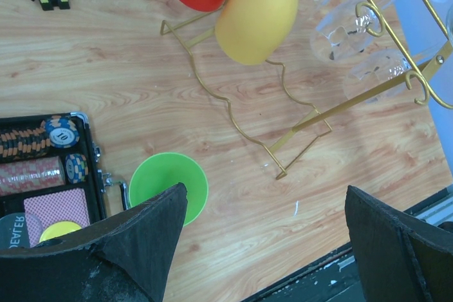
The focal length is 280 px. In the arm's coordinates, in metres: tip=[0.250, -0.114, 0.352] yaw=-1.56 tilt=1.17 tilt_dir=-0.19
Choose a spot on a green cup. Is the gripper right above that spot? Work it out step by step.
Green cup: pixel (168, 169)
Going straight down, the gripper lands at: (194, 206)
Offset right in the picture ~ -0.030 m
Offset up in the picture ~ 0.042 m
Picture right, in the arm's axes = (cos(yaw), sin(yaw)) = (cos(-1.56), sin(-1.56)) = (0.011, -1.000)
Picture up, in the arm's axes = (-sin(yaw), cos(yaw)) = (1.000, 0.011)
Move = offset right * picture right + offset up * picture up = -0.030 * (0.011, -1.000) + 0.042 * (1.000, 0.011) = (0.042, 0.030) m
Target = tip + move = (0.250, -0.114) + (0.042, 0.030) = (0.292, -0.084) m
Distance to move = sqrt(0.042**2 + 0.030**2) = 0.052 m
Lined up (within 0.02 m)? 0.052 >= 0.02, so no
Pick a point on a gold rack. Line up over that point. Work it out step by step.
Gold rack: pixel (423, 71)
Going straight down, the gripper lands at: (194, 206)
Offset right in the picture ~ 0.177 m
Offset up in the picture ~ 0.128 m
Picture right, in the arm's axes = (cos(yaw), sin(yaw)) = (cos(-1.56), sin(-1.56)) = (0.011, -1.000)
Picture up, in the arm's axes = (-sin(yaw), cos(yaw)) = (1.000, 0.011)
Move = offset right * picture right + offset up * picture up = 0.177 * (0.011, -1.000) + 0.128 * (1.000, 0.011) = (0.130, -0.176) m
Target = tip + move = (0.250, -0.114) + (0.130, -0.176) = (0.380, -0.290) m
Distance to move = sqrt(0.130**2 + (-0.176)**2) = 0.219 m
Lined up before moving (within 0.02 m)? 0.219 >= 0.02, so no
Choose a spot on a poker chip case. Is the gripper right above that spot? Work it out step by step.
Poker chip case: pixel (48, 183)
Going straight down, the gripper lands at: (194, 206)
Offset right in the picture ~ -0.164 m
Offset up in the picture ~ 0.029 m
Picture right, in the arm's axes = (cos(yaw), sin(yaw)) = (cos(-1.56), sin(-1.56)) = (0.011, -1.000)
Picture up, in the arm's axes = (-sin(yaw), cos(yaw)) = (1.000, 0.011)
Move = offset right * picture right + offset up * picture up = -0.164 * (0.011, -1.000) + 0.029 * (1.000, 0.011) = (0.027, 0.164) m
Target = tip + move = (0.250, -0.114) + (0.027, 0.164) = (0.277, 0.050) m
Distance to move = sqrt(0.027**2 + 0.164**2) = 0.166 m
Lined up (within 0.02 m)? 0.166 >= 0.02, so no
